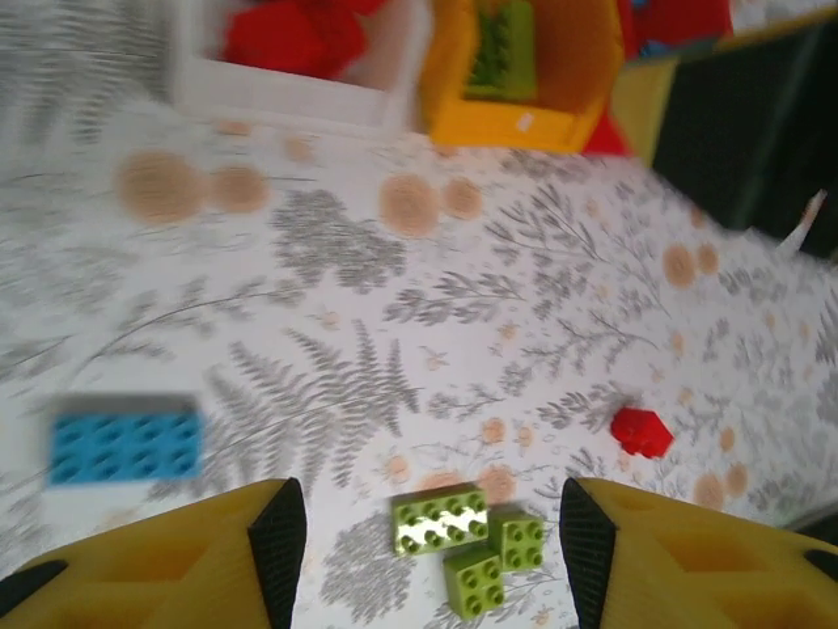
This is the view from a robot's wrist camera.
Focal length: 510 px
> If the image were cropped to keep only x >= width / 2, would the light blue lego at (126,442) be cut out?
yes
> Looking from the camera, should the label 'the red lego at (642,431) is on the right of the light blue lego at (126,442)' be rejected?
no
> Suppose the light blue lego at (126,442) and the red lego at (642,431) traded spots. Would the light blue lego at (126,442) then be nearer the camera than the red lego at (642,431)?
no
